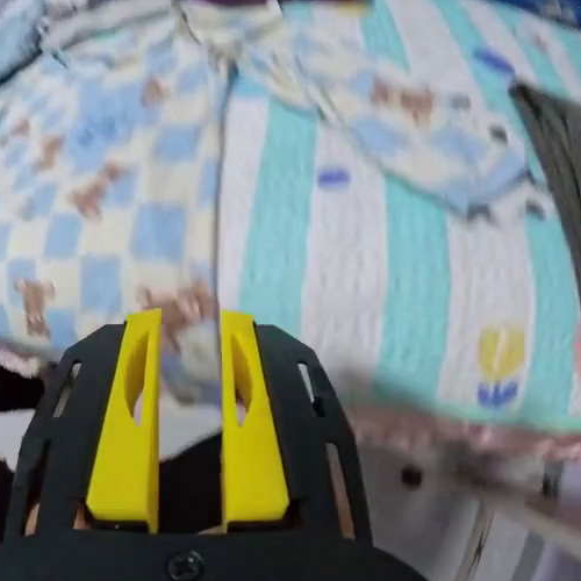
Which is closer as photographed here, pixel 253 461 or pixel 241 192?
pixel 253 461

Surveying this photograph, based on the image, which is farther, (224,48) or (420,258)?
(224,48)

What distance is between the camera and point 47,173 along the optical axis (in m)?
0.387

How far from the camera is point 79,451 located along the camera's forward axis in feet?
0.182

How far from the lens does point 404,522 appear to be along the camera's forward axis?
0.696 meters

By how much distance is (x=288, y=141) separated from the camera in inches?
14.31

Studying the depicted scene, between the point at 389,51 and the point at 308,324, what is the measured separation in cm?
42.2

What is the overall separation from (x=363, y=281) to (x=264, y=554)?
271mm

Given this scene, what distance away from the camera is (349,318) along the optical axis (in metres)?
0.295

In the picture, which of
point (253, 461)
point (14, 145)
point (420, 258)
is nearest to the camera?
point (253, 461)

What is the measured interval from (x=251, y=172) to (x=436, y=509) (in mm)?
865

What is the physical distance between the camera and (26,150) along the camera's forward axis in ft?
1.367

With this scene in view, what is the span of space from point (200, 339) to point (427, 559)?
859 millimetres

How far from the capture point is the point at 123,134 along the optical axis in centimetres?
39.2

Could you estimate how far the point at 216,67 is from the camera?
1.372 feet

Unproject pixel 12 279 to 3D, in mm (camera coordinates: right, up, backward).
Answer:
(-369, 22, -332)

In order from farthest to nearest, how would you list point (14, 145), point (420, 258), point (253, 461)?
1. point (14, 145)
2. point (420, 258)
3. point (253, 461)

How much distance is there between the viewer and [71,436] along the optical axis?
58 mm

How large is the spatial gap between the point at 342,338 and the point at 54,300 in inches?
12.98

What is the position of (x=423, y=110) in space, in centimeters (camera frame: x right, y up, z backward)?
(18.0, 22.2, -37.8)

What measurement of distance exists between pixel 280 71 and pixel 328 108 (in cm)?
9.9

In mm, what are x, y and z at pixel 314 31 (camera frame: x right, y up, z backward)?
(66, 401, -438)

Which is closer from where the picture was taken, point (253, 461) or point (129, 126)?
point (253, 461)
